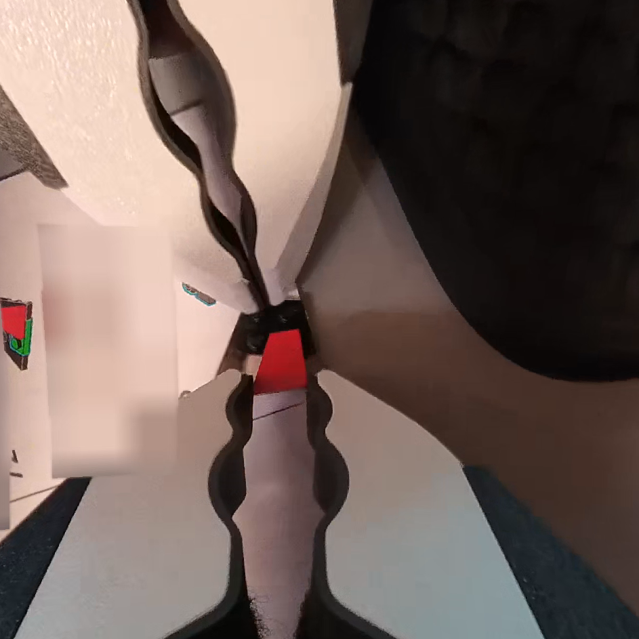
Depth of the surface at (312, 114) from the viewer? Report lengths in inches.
4.5 inches
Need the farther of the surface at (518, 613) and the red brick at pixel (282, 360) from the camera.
The red brick at pixel (282, 360)
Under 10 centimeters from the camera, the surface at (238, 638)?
Yes
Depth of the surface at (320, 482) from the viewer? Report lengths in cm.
10.3 centimeters
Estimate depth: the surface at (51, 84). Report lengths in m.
0.100 meters
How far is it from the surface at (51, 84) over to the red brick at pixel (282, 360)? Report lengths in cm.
7.7 centimeters
